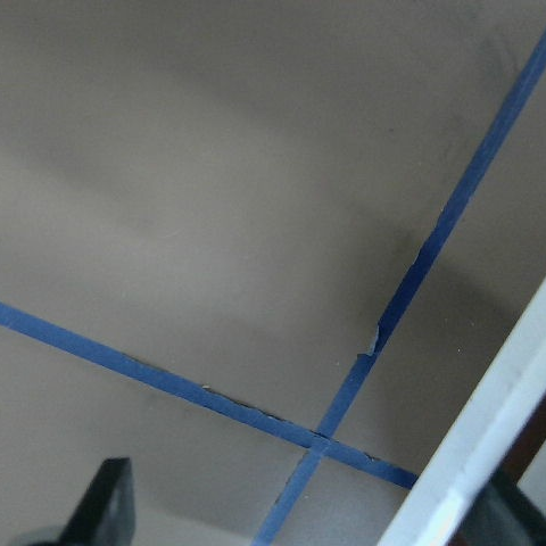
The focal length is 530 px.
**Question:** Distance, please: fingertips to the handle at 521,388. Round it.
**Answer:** About 7 cm

